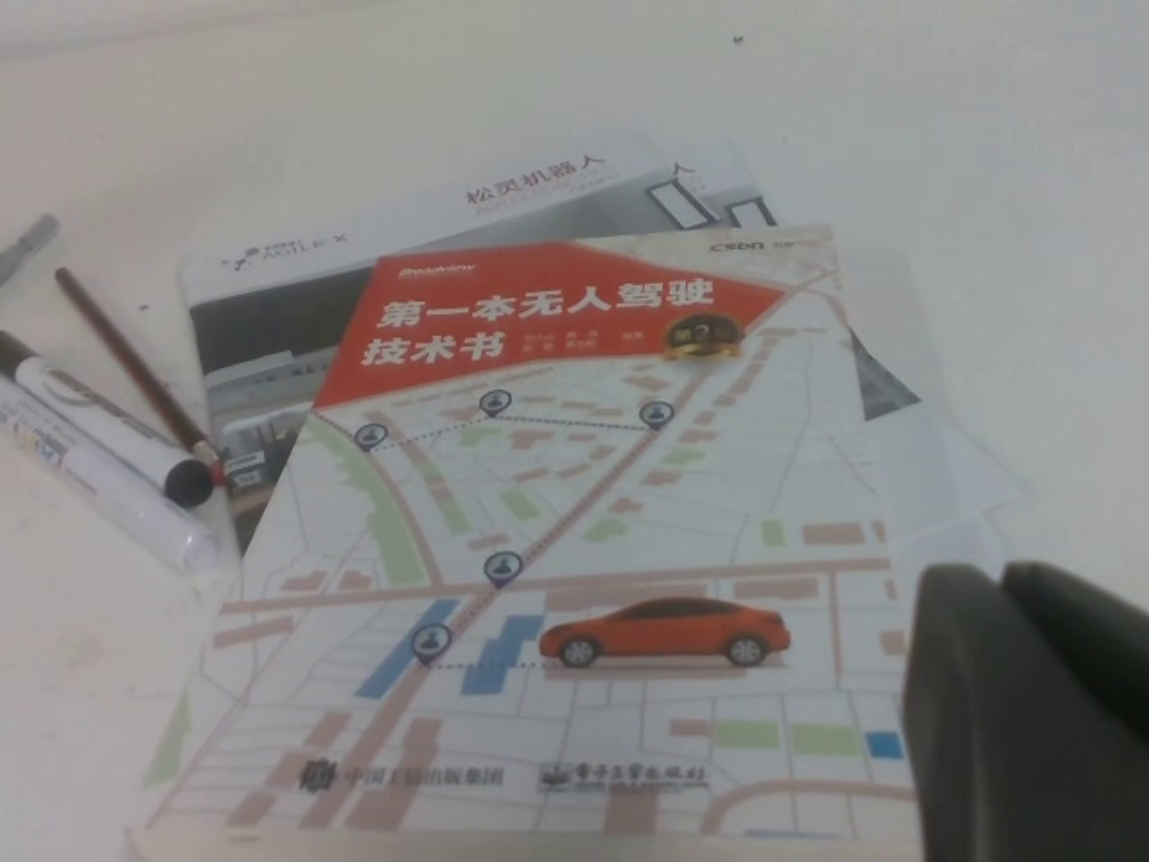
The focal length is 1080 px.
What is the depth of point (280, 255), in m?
0.485
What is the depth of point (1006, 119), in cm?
48.5
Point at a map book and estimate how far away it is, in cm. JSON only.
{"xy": [568, 588], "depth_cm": 28.9}
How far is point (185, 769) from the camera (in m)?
0.263
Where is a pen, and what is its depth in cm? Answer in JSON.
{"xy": [185, 543], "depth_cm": 34.1}
